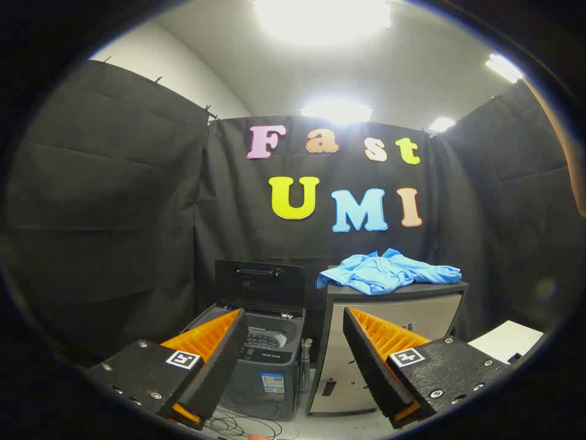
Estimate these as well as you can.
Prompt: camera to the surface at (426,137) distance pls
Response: 1.30 m

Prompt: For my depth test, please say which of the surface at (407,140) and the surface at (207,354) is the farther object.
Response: The surface at (407,140)

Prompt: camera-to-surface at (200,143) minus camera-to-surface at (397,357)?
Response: 1.18 m

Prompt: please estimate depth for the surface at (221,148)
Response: 1.28 m

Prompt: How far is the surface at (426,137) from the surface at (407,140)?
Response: 0.23 m

